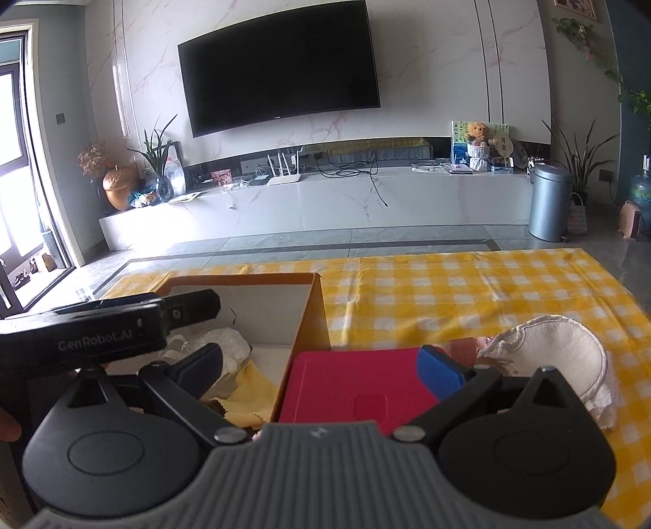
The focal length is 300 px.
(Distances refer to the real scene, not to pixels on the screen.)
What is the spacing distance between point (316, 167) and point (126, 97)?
5.160 feet

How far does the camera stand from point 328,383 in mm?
199

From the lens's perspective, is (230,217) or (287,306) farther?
(230,217)

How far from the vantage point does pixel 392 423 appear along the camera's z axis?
16.4cm

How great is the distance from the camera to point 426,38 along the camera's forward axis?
1.269 meters

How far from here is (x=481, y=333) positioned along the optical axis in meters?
0.361

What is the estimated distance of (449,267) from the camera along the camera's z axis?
1.663 feet

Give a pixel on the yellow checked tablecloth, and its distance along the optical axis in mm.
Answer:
(467, 293), 437 mm

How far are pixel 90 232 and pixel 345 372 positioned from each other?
2.652 metres

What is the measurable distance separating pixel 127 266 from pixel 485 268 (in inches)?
80.10

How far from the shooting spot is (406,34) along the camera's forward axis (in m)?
1.281

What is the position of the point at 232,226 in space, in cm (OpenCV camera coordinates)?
(-54.0, -29.4, 180.2)

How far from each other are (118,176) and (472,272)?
227.4 cm

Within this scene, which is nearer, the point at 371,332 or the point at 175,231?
the point at 371,332

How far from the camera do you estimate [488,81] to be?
132.9cm

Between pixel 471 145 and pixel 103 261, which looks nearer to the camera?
pixel 471 145

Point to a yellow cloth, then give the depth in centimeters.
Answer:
[252, 391], 32.1 centimeters

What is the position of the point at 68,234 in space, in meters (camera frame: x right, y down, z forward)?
(-1.984, -0.314, 1.774)

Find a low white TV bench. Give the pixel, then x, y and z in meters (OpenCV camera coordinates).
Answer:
(325, 200), at (0.024, -0.407, 1.640)

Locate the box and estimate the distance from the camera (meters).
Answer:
(244, 279), 0.350 meters

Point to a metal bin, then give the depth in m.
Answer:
(549, 204), 1.232 m

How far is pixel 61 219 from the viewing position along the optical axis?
5.559 feet
